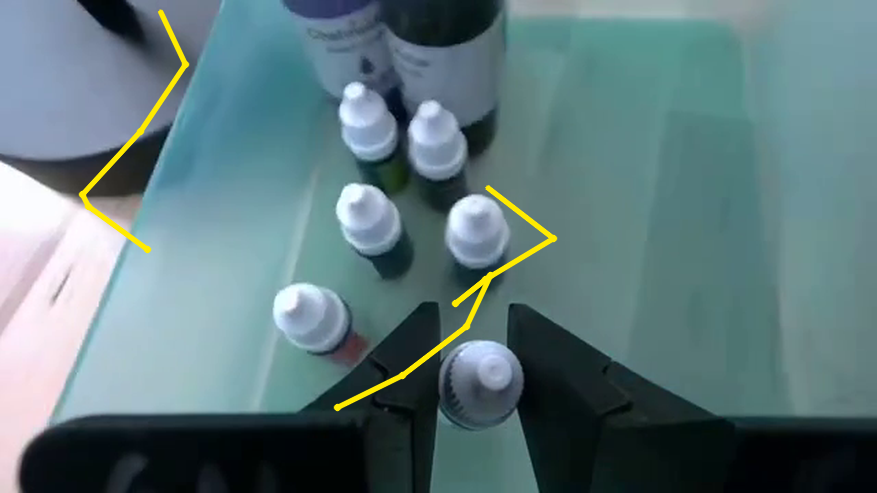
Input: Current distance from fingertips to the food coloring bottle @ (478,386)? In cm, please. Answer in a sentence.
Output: The separation between the fingertips and the food coloring bottle @ (478,386) measures 3.1 cm.
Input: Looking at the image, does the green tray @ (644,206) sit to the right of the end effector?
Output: Yes.
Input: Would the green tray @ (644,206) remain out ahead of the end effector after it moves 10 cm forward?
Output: No.
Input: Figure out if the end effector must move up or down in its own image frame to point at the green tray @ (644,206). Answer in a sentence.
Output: To be aimed dead at the green tray @ (644,206), I should move in my camera view up.
